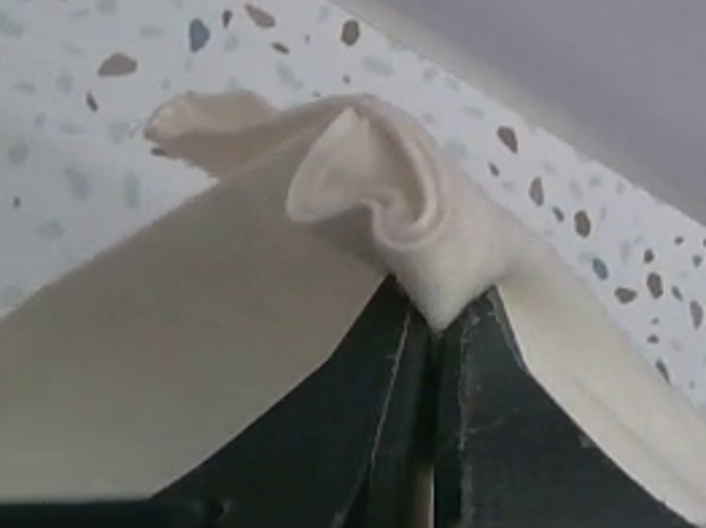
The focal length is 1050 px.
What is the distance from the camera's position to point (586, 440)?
0.292 feet

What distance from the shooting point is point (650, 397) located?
16.4 centimetres

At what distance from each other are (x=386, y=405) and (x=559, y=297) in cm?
6.3

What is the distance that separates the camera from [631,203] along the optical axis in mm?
738

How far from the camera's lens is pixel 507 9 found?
656mm

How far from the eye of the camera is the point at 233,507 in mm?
76

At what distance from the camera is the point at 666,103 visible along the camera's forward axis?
0.70 m

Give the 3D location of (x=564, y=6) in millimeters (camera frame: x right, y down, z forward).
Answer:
(132, -161, 639)

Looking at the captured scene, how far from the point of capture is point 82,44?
57.5 cm

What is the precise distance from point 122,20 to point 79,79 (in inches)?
1.80

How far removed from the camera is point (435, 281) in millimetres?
133

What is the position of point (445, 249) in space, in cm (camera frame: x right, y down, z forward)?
(1.2, -0.2, 13.6)

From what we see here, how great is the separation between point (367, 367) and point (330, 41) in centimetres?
56.5

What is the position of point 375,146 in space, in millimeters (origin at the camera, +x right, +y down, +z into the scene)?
(3, -16, 145)

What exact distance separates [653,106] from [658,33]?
75mm

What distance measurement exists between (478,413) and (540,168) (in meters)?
0.63

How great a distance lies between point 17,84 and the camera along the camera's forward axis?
55.2 centimetres
